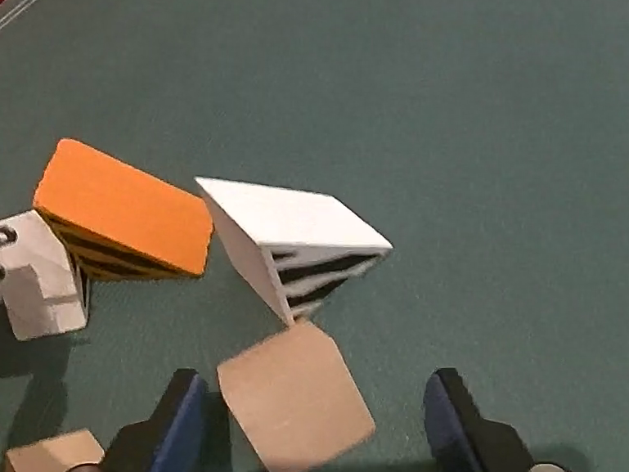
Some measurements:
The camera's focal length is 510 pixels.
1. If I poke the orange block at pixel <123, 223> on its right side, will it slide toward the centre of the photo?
No
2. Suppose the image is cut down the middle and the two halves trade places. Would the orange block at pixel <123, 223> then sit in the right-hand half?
Yes
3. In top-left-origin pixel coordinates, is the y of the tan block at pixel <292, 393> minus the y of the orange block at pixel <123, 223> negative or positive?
Positive
